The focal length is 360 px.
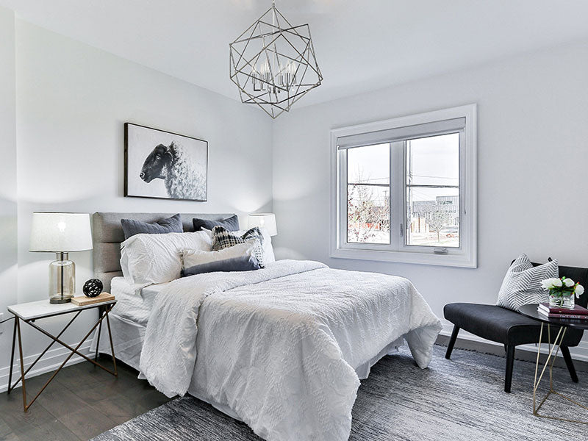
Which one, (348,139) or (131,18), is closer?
(131,18)

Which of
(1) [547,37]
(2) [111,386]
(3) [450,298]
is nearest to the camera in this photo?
(2) [111,386]

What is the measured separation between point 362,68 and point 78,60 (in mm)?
2420

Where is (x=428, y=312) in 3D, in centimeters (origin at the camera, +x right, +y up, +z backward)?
(96, -66, -260)

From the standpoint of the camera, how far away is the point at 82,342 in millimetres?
2607

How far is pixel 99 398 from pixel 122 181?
5.70 feet

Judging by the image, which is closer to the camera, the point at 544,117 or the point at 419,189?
the point at 544,117

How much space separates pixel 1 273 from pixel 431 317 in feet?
9.71

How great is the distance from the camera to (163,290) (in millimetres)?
2285

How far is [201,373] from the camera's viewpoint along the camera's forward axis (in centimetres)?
204

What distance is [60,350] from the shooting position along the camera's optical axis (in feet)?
9.01

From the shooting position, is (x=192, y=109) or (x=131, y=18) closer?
(x=131, y=18)

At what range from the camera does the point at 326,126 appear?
4348 mm

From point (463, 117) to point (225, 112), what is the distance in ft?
8.24

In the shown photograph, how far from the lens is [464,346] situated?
126 inches

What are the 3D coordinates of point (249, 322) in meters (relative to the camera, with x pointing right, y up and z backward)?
(-0.23, -0.52, -1.85)

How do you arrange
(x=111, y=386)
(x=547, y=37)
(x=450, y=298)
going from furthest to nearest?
1. (x=450, y=298)
2. (x=547, y=37)
3. (x=111, y=386)

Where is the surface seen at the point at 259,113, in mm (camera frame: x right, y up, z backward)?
(-437, 1368, -4645)

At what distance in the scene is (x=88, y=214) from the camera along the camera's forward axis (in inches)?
107

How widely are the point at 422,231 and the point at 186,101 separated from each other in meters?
2.77

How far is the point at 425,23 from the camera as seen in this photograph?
2627 millimetres

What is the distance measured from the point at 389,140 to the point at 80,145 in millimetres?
2897

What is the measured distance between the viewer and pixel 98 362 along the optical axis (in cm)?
281
